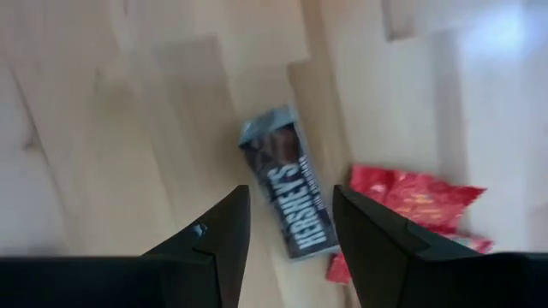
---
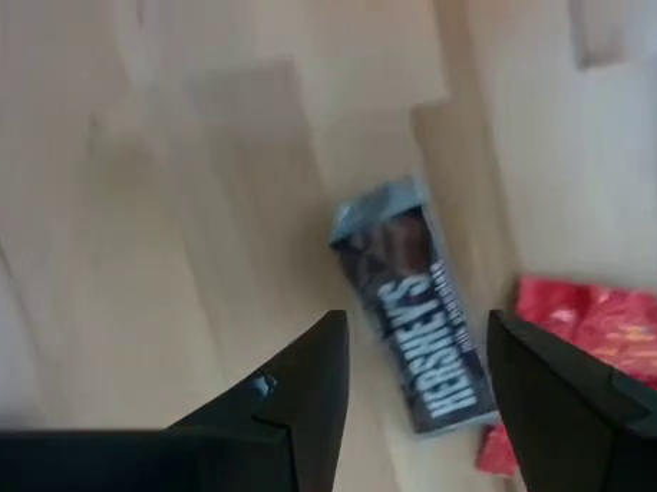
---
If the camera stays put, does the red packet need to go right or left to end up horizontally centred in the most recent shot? Left.
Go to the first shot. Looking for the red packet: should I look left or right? Right.
